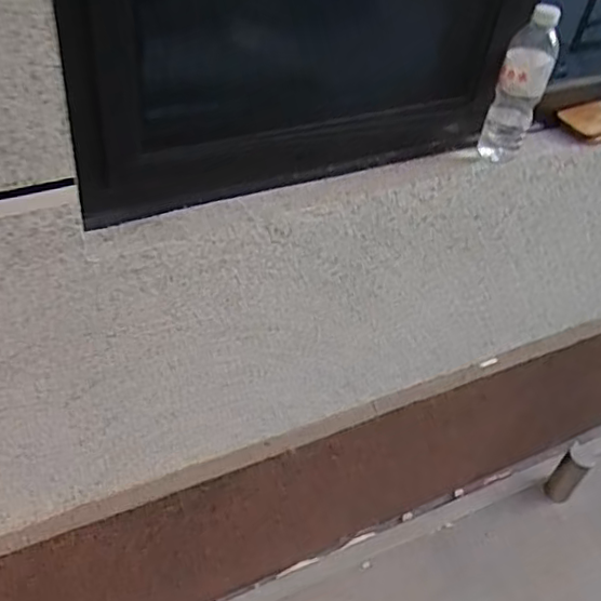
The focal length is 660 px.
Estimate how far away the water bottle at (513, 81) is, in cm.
95.2
